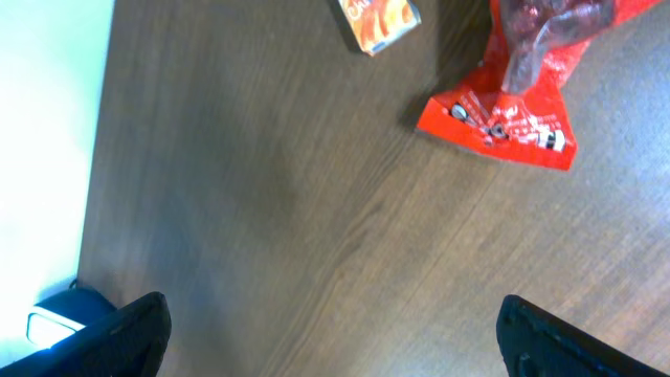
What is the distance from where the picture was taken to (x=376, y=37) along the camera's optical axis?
0.945 feet

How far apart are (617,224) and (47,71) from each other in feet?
2.040

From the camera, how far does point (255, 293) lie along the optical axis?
1.442 ft

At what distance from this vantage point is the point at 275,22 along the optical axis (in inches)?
13.88

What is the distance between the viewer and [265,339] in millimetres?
450

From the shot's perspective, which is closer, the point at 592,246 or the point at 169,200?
the point at 592,246

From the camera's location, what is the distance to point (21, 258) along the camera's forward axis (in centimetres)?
51.1

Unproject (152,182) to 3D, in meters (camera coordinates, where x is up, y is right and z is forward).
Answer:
(0.006, -0.253, 0.477)

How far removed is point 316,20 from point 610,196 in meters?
0.301

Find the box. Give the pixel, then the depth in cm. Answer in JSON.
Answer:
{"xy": [379, 19], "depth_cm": 28.2}

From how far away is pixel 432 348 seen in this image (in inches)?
14.01

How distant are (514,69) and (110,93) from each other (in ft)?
1.654

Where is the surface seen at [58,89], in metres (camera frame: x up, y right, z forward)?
(0.126, -0.355, 0.435)

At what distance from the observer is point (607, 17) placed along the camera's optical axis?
20.6 cm

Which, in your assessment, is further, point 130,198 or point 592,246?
point 130,198

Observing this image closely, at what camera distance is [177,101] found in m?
0.428

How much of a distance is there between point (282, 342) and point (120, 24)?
0.467 meters

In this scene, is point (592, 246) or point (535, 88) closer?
point (535, 88)
